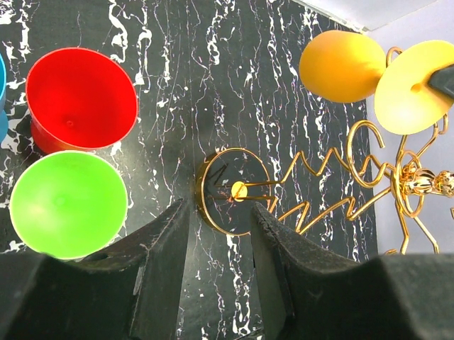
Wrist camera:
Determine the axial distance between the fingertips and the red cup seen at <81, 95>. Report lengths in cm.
Something like 16.5 centimeters.

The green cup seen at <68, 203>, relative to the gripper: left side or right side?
The answer is left.

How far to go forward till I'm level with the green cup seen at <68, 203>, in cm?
8.6 centimeters ahead.

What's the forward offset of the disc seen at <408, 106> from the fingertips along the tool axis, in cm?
11.0 centimeters along the approach axis.

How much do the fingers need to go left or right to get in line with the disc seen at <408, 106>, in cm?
About 15.8 centimeters to the right, I think.

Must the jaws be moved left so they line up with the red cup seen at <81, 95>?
yes

